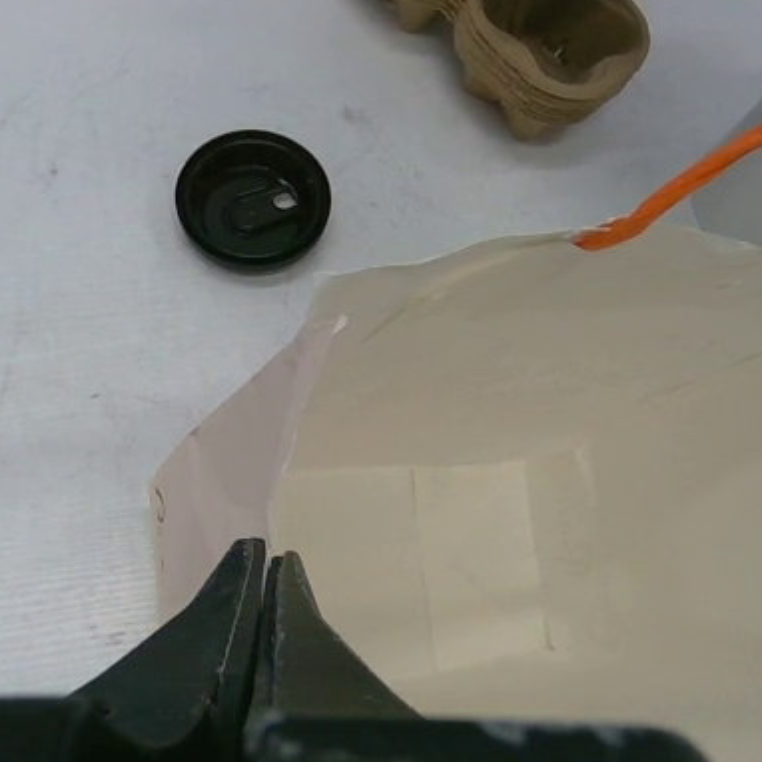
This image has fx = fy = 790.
If you counted objects on each side of the photo's vertical midline, which side's count, right or left, would leave out the black lid? Answer in JSON.
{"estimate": "right"}
Where, left or right, would the black lid be in a top-bottom flipped copy of the picture? Answer in JSON.
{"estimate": "left"}
